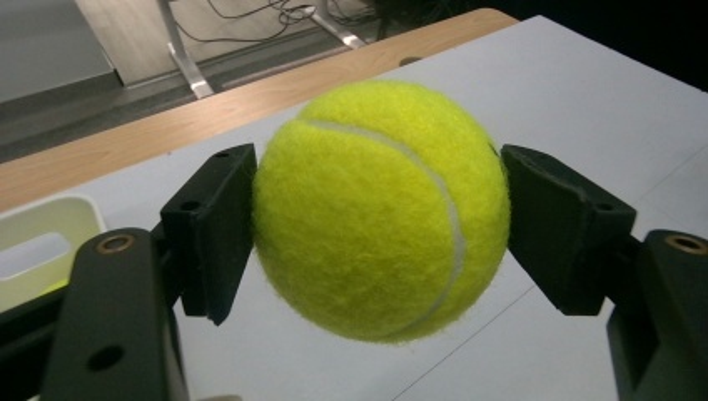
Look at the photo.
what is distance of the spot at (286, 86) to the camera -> Approximately 473 mm.
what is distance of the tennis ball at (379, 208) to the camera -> Approximately 79 mm.
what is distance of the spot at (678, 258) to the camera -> Approximately 65 mm.
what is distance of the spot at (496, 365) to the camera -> Approximately 235 mm.
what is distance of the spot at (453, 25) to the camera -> Approximately 595 mm.
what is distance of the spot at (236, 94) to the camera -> Approximately 457 mm.
